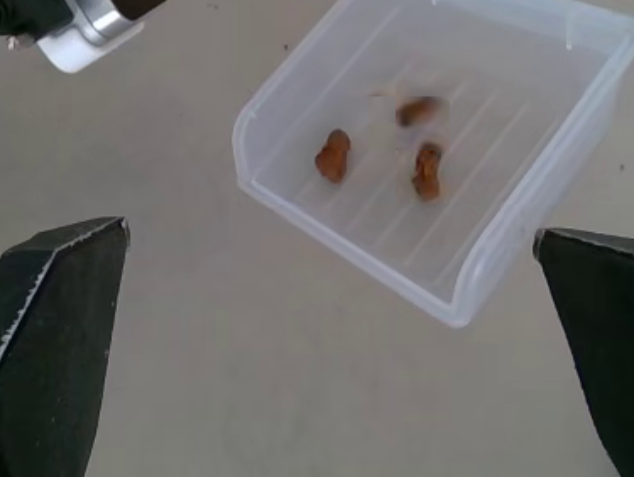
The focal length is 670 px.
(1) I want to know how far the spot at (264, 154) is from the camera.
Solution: 11.7 in
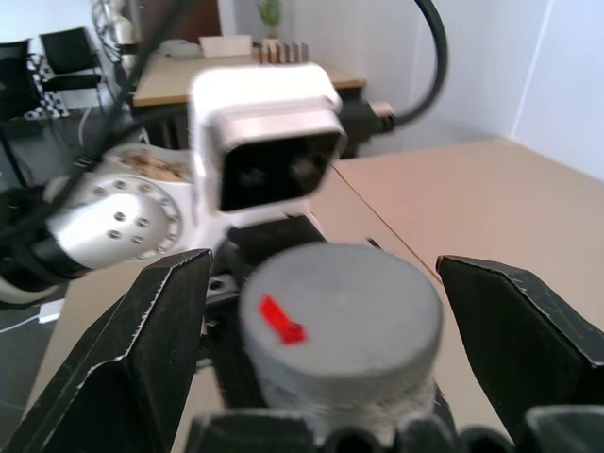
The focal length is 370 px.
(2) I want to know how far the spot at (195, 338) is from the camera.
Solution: 3.3 in
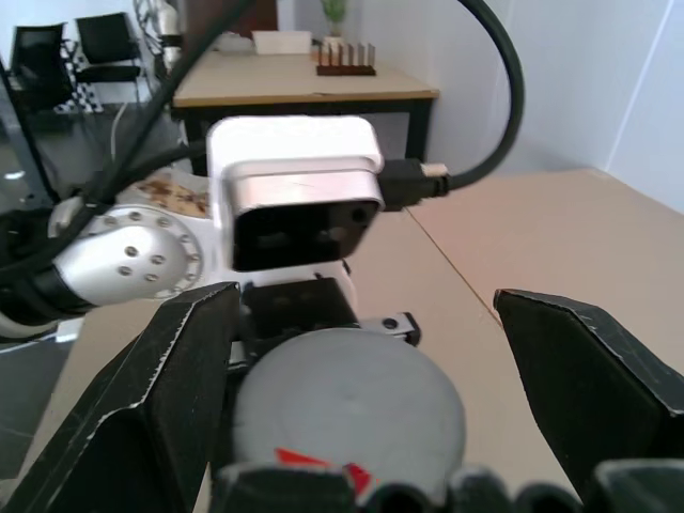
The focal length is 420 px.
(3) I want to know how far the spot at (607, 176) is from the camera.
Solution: 32.2 in
